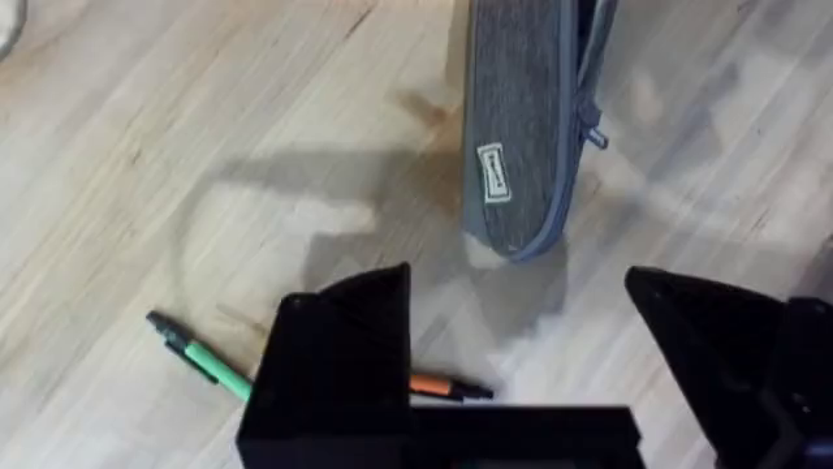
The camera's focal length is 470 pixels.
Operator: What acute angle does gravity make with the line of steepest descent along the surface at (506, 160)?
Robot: 19 deg
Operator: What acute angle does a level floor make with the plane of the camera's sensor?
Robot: 9 deg
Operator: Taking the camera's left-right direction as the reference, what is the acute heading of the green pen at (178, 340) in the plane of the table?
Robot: 42 deg
